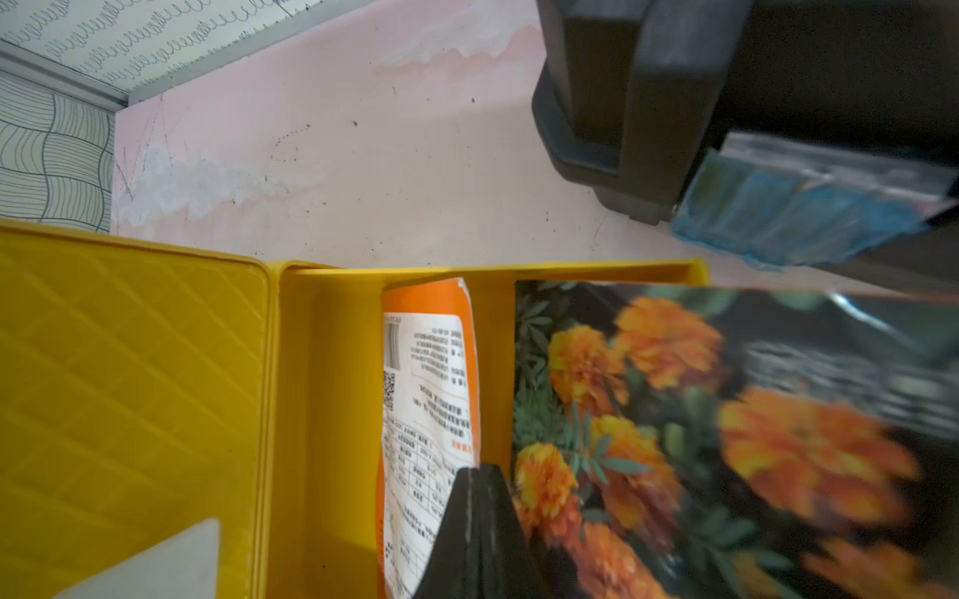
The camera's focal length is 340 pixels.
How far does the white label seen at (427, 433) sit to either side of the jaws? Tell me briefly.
For the white label seen at (427, 433): 1.7 cm left.
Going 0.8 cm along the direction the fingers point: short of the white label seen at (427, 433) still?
Yes
